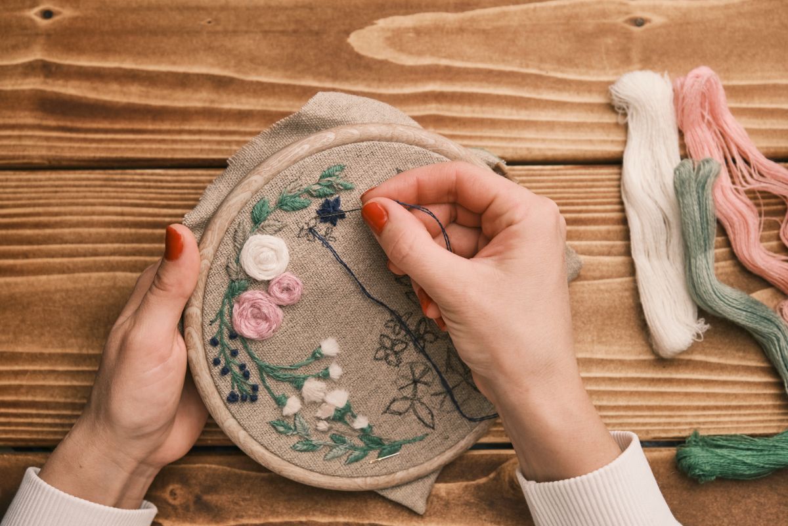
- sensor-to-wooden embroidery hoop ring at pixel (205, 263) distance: 38 centimeters
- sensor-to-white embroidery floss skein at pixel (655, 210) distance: 43 centimeters
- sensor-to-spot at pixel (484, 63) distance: 45 centimeters
